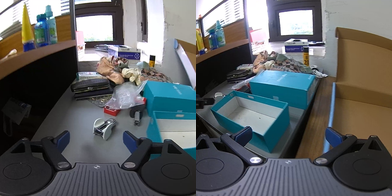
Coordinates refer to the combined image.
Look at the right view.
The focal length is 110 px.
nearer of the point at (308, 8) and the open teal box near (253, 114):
open teal box near (253, 114)
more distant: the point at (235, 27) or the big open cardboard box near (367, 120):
point at (235, 27)
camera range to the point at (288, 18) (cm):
122.3
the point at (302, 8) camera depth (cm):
107.1
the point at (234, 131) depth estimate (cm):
19.4
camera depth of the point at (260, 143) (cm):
16.9
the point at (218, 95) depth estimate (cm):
30.3
